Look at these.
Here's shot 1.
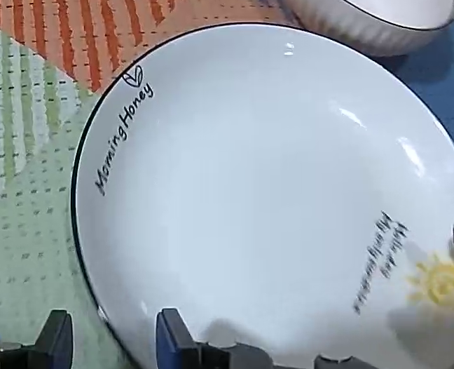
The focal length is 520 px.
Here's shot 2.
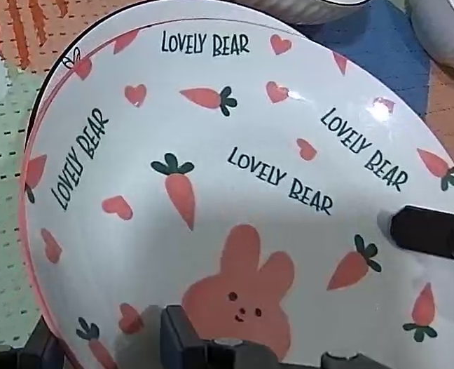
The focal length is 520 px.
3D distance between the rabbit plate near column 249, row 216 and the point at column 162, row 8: 0.09 metres
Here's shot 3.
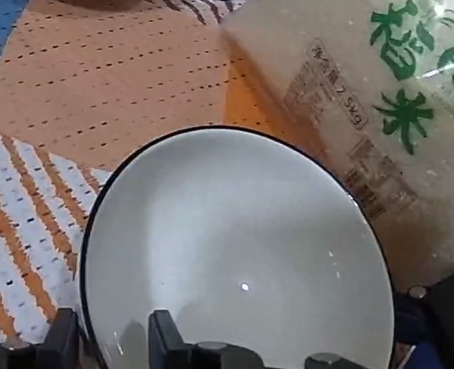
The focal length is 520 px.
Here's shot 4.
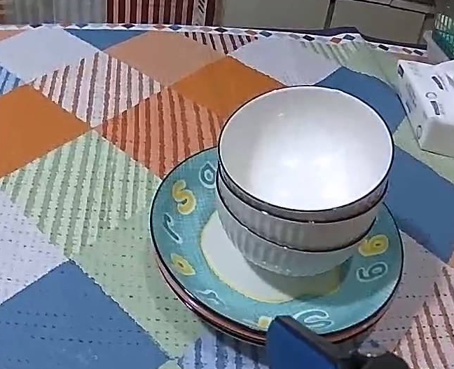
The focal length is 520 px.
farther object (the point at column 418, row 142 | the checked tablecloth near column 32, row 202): The point at column 418, row 142
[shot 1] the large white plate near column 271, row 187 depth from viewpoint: 0.25 metres
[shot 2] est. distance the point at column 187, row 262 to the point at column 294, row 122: 0.08 metres
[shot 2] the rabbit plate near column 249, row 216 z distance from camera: 0.21 metres
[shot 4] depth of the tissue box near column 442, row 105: 0.58 metres
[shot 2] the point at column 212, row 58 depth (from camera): 0.22 metres
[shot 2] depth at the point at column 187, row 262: 0.19 metres
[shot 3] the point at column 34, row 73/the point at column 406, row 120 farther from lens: The point at column 34, row 73
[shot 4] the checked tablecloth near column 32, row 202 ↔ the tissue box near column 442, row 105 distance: 0.46 metres
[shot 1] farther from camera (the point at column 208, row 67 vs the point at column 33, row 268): The point at column 208, row 67
